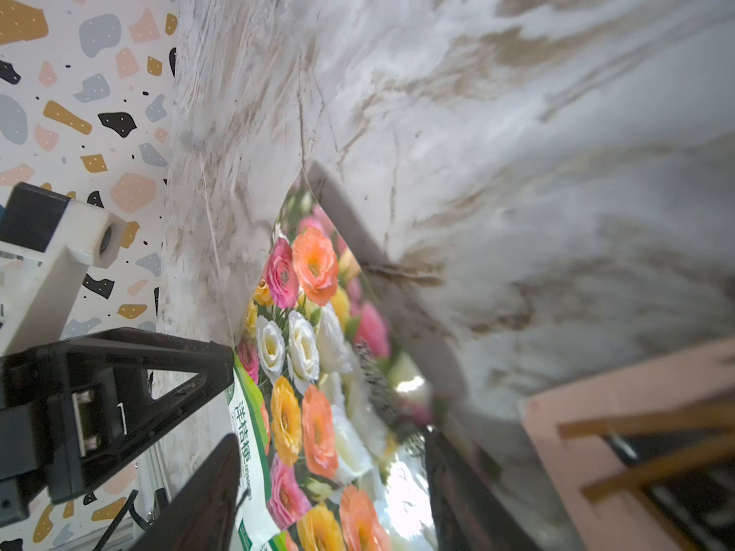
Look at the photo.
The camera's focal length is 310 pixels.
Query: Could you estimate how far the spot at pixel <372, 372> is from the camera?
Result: 0.108 meters
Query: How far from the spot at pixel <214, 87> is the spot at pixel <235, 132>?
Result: 0.077 meters
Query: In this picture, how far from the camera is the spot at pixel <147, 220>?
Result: 0.457 meters
